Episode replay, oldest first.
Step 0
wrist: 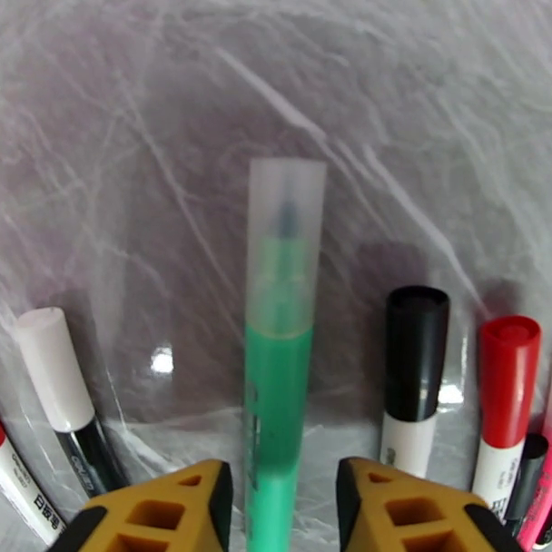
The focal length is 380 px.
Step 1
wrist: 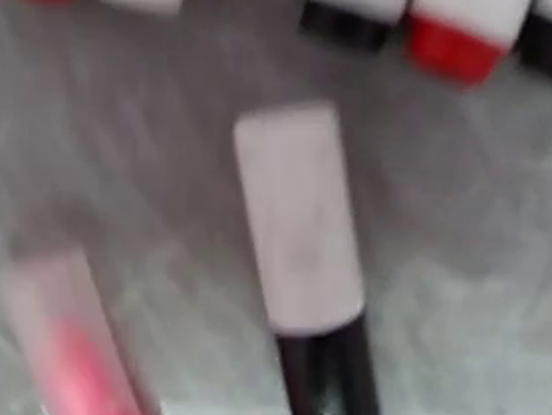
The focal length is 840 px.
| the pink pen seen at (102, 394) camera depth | 0.123 m. |
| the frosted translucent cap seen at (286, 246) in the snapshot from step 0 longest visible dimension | 0.036 m. |
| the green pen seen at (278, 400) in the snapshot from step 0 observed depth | 0.083 m. |
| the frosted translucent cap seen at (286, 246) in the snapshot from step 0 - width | 0.015 m. |
